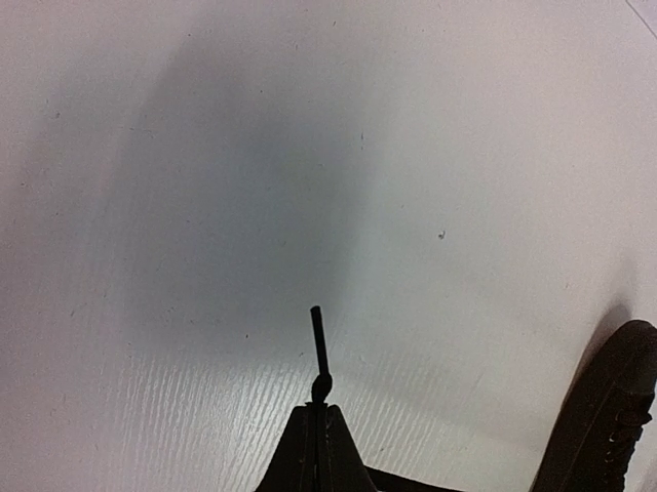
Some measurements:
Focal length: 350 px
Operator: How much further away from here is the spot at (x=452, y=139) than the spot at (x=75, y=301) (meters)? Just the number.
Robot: 0.039
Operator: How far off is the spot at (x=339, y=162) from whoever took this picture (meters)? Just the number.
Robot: 0.159
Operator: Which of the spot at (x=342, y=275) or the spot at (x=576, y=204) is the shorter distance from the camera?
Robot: spot at (x=342, y=275)
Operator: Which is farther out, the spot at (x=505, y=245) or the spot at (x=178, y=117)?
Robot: spot at (x=505, y=245)
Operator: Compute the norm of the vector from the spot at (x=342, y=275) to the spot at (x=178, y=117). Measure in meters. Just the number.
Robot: 0.105
